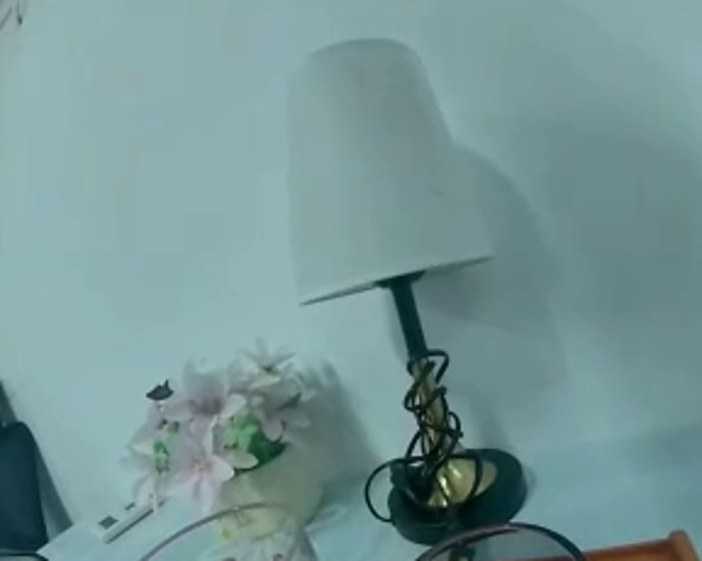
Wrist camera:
which is deeper pixel x=439, y=259 or pixel x=613, y=91
Answer in JSON.
=> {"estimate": "pixel x=613, y=91"}
If I drew a straight line from pixel x=554, y=262 to pixel x=676, y=84, how long would it be? Measure in cm. Answer in JSON.
=> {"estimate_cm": 22}
Depth of pixel x=554, y=262 from the viewer? Measure in cm. Answer in JSON.
=> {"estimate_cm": 31}
Determine the additional camera distance of pixel x=542, y=296 over pixel x=525, y=479. Measure in cm. Answer in JSON.
=> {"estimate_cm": 4}
Under 11 cm from the camera, pixel x=649, y=406? Answer in JSON.
=> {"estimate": false}
